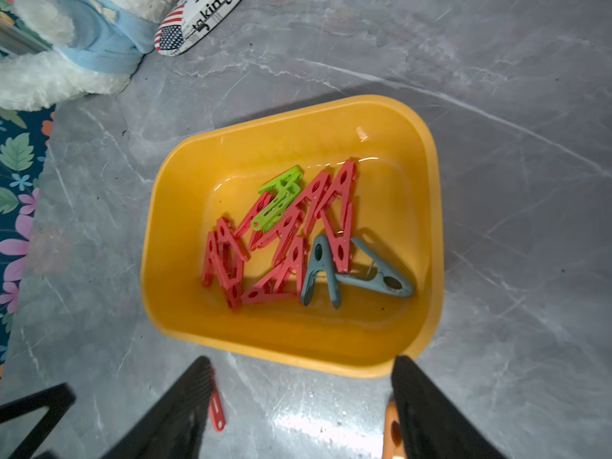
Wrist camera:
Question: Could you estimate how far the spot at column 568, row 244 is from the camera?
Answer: 17 cm

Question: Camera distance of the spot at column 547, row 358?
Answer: 17 cm

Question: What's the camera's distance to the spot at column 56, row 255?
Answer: 41 cm

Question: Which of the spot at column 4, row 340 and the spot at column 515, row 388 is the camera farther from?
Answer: the spot at column 4, row 340

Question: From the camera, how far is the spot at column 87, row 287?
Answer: 37 cm

